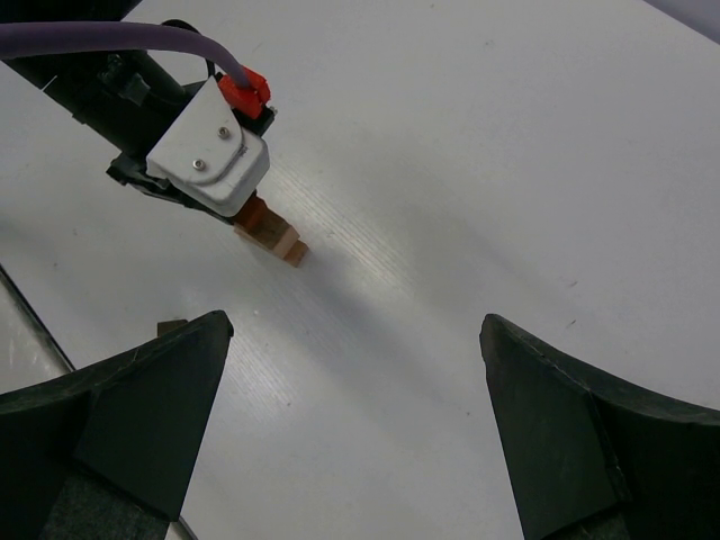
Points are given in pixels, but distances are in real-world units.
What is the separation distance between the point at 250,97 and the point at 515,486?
0.19 m

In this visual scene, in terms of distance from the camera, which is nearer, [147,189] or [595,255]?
[147,189]

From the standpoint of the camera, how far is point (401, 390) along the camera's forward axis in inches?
15.67

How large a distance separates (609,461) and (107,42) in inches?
6.71

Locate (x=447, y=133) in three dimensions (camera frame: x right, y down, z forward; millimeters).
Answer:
(81, -140, 459)

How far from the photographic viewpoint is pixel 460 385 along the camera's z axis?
393mm

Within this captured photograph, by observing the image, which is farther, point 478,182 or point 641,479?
point 478,182

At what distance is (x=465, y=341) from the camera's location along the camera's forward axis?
0.40 m

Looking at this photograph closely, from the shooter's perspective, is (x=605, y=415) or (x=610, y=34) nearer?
(x=605, y=415)

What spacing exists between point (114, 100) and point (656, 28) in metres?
0.52

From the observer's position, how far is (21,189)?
0.51 meters

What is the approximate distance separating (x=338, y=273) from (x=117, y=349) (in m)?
0.24

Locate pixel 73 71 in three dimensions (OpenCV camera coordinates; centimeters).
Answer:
(-15.5, -10.3, 22.9)

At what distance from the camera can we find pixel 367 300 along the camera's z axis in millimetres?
423

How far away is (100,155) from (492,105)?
1.457ft

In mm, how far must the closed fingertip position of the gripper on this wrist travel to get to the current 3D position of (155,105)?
194

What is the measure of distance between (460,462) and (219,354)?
30.0 cm

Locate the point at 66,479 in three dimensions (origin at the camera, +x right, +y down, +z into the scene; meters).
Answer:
(-0.050, 0.035, 0.072)

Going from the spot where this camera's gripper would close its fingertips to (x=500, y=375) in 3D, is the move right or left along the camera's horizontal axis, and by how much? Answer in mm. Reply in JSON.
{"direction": "right", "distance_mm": 43}

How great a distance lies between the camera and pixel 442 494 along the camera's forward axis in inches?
14.64

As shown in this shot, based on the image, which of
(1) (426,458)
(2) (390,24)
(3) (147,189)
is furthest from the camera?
(2) (390,24)

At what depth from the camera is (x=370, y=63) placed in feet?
1.62

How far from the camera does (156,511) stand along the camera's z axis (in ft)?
0.33

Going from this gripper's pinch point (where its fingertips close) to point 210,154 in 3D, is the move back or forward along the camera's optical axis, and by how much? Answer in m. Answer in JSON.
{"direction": "forward", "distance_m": 0.063}

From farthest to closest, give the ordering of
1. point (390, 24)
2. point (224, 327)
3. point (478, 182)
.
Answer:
point (390, 24) > point (478, 182) > point (224, 327)

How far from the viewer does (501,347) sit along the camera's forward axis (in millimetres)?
126

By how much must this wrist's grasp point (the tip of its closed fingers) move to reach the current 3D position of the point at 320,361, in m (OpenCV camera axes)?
(-0.041, 0.070, 0.265)
